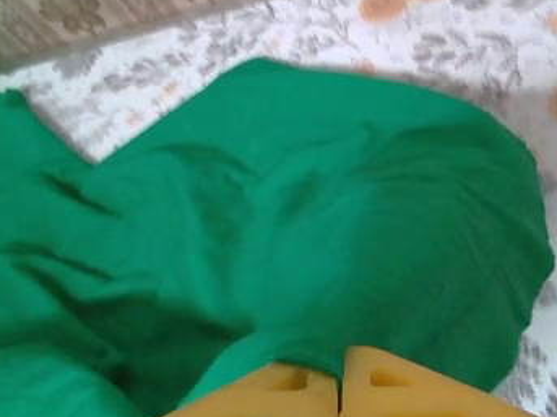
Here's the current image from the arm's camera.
Which is nearest the camera out of the surface at (x=410, y=391) and the surface at (x=231, y=322)?

the surface at (x=410, y=391)

As seen in the photo, which lies farther from the camera: the surface at (x=142, y=167) or the surface at (x=450, y=109)?

the surface at (x=142, y=167)

Guess how far the surface at (x=283, y=182) is from the lens. Answer in inches.

around 17.1 inches

From where this photo was taken, how far away is the surface at (x=273, y=412), in inches?

around 3.0 inches

